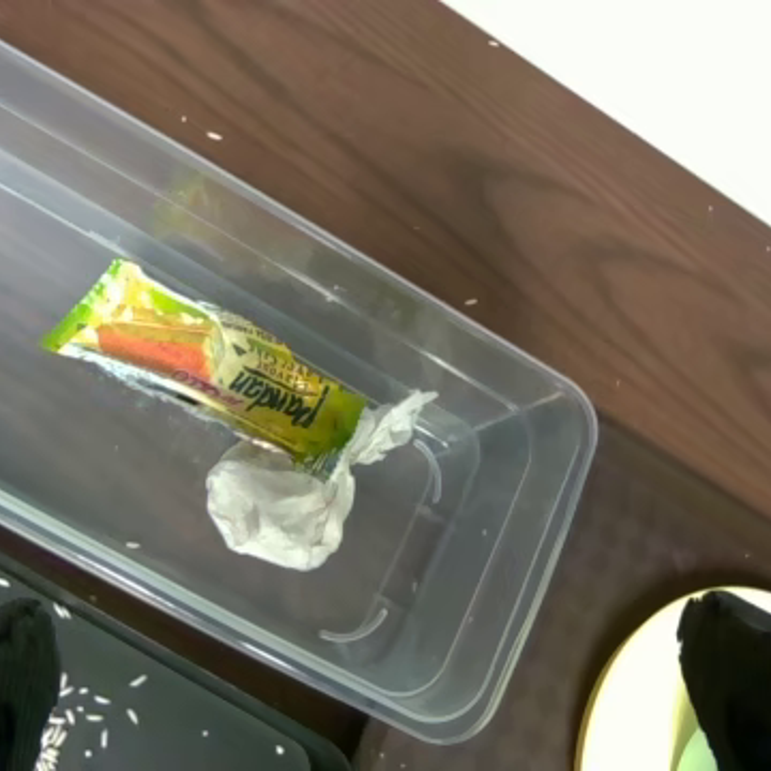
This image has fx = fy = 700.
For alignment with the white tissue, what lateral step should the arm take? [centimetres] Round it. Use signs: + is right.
-3
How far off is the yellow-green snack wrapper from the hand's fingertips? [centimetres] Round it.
22
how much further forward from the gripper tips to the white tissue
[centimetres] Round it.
16
